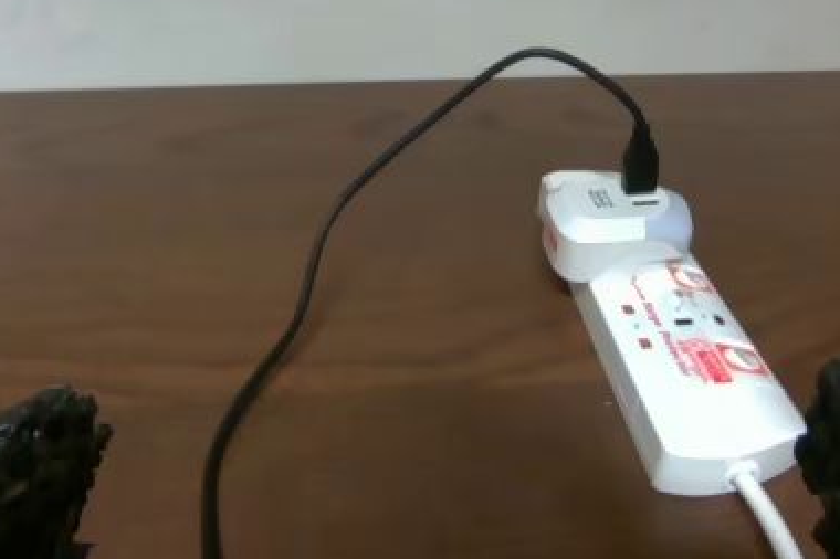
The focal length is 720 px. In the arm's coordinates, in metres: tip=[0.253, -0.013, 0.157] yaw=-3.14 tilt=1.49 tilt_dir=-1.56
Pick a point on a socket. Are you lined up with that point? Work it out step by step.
Socket: pixel (679, 350)
Where the gripper would land if lowered straight down: below the image
Error right in the image ≈ 0.106 m
Error up in the image ≈ 0.172 m
Image right, in the arm's axes = (cos(yaw), sin(yaw)) = (cos(-3.14), sin(-3.14)) = (-1.000, -0.002)
Image up, in the arm's axes = (-sin(yaw), cos(yaw)) = (0.002, -1.000)
Move = error right * image right + error up * image up = 0.106 * (-1.000, -0.002) + 0.172 * (0.002, -1.000) = (-0.106, -0.172) m
New position = tip + move = (0.253, -0.013) + (-0.106, -0.172) = (0.147, -0.185) m
Length of the move = sqrt((-0.106)^2 + (-0.172)^2) = 0.202 m
Lined up (within 0.02 m)? 0.202 >= 0.02, so no
